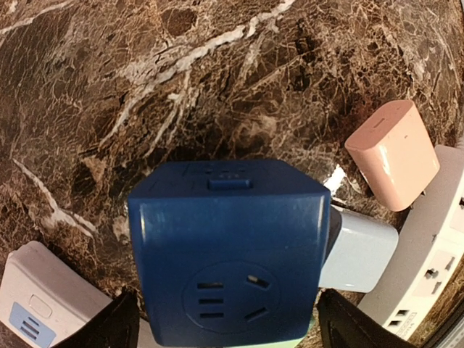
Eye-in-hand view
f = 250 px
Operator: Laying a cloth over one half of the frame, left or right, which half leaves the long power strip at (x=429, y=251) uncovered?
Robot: left
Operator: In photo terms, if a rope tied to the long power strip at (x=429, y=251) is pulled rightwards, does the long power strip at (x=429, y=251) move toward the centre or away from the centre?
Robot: away from the centre
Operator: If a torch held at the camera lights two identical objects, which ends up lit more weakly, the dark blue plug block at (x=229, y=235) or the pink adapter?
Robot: the pink adapter
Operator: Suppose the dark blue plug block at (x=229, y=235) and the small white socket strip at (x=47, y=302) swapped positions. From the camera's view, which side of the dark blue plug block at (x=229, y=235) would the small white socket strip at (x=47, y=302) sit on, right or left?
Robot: right
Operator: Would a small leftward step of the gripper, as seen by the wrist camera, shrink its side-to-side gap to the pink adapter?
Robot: no
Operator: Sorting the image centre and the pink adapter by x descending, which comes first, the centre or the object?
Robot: the object
